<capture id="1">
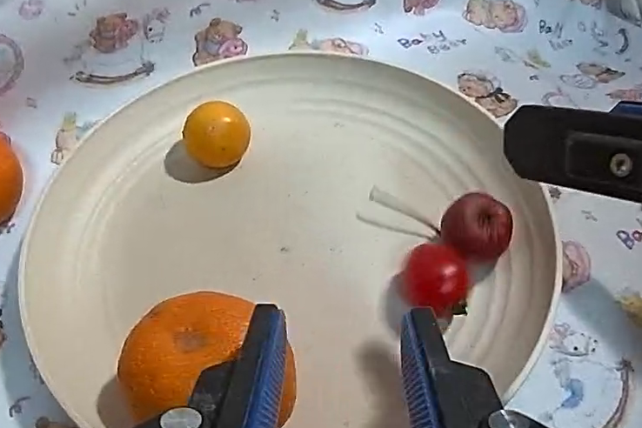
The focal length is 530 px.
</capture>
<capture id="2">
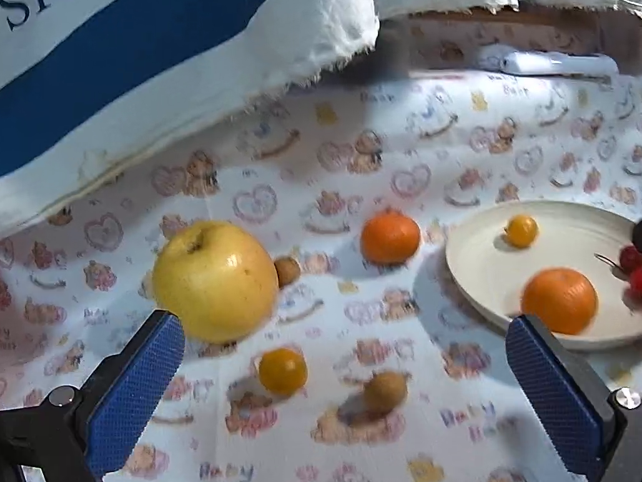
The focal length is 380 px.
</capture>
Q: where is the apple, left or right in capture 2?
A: left
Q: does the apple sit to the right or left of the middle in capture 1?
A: right
